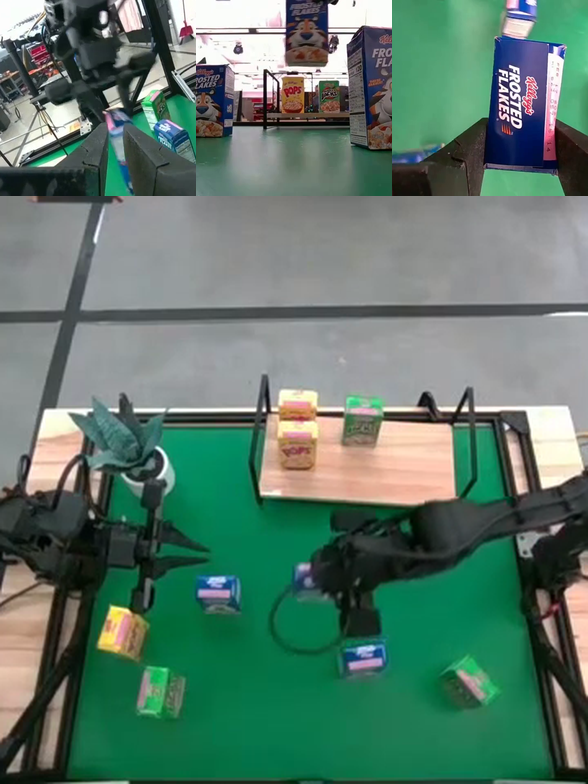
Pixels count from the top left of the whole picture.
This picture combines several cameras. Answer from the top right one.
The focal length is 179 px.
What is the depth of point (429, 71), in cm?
33.0
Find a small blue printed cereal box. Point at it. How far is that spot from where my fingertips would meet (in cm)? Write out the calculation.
Where the fingertips would meet: pixel (522, 128), depth ≈ 10.9 cm
Small blue printed cereal box: pixel (525, 103), depth ≈ 8.8 cm
Ahead = object depth − fingertip depth = 8.8 − 10.9 = -2.1 cm
Right of the fingertips ≈ -0.1 cm
Down from the fingertips ≈ -1.5 cm
Total distance = √(ahead² + right² + down²) = √((-2.1)² + (-0.1)² + (-1.5)²) = 2.6 cm
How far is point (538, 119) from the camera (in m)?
0.087
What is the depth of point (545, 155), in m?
0.085
